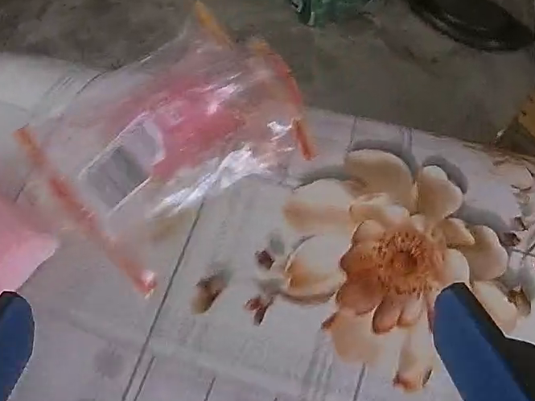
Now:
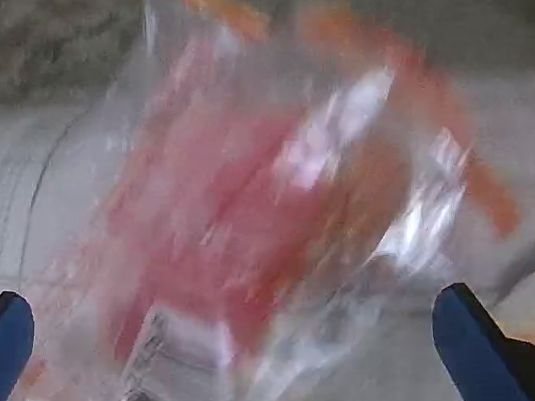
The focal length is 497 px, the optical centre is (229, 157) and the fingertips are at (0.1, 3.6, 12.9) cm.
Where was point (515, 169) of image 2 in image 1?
[324, 134]
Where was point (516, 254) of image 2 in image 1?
[315, 168]
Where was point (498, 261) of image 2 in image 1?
[303, 167]
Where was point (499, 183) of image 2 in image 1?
[308, 135]
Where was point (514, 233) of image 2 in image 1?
[315, 159]
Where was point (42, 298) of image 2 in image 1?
[73, 119]
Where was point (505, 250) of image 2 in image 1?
[308, 164]
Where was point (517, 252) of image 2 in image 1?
[316, 167]
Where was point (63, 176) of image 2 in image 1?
[100, 87]
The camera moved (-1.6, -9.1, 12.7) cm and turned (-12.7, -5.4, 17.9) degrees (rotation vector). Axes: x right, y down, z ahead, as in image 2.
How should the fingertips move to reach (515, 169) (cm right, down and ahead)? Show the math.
In image 1: (324, 134)
Lens distortion: noticeable, but triangulation still works here
Corrected for the turn = (324, 134) rotated by (12.7, 5.4, -17.9) degrees = (348, -18)
Shift in y = -18 - 169 = -187 px
Pixels from centre = -18 - 157 = -175 px
Depth = (focal length * move down - pixels from centre * move ahead) / shift = (497 * (-9.1) - (-175) * 12.7) / (-187) = (-4522.7 - (-2222.5)) / (-187) = -2300.2 / (-187) = 12.3 cm
Right of the camera: about 8.0 cm
Down from the camera: about 0.3 cm
From the fingertips = (right, down, depth) - fingertips = (8.0, 0.3, 12.3) - (0.1, 3.6, 12.9) = (7.9, -3.3, -0.6) cm
If I closed now, would that point be between the fingertips? no
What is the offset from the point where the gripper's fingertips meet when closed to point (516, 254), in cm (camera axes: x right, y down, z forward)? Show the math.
In image 1: (315, 168)
Lens distortion: noticeable, but triangulation still works here
Corrected for the turn = (315, 168) rotated by (12.7, 5.4, -17.9) degrees = (348, 21)
Shift in y = 21 - 254 = -233 px
Pixels from centre = 21 - 157 = -136 px
Depth = (focal length * move down - pixels from centre * move ahead) / shift = (497 * (-9.1) - (-136) * 12.7) / (-233) = (-4522.7 - (-1727.2)) / (-233) = -2795.5 / (-233) = 12.0 cm
Right of the camera: about 8.0 cm
Down from the camera: about 2.7 cm
From the fingertips = (right, down, depth) - fingertips = (8.0, 2.7, 12.0) - (0.1, 3.6, 12.9) = (7.9, -0.9, -0.9) cm
If I closed now, would that point be between the fingertips? no
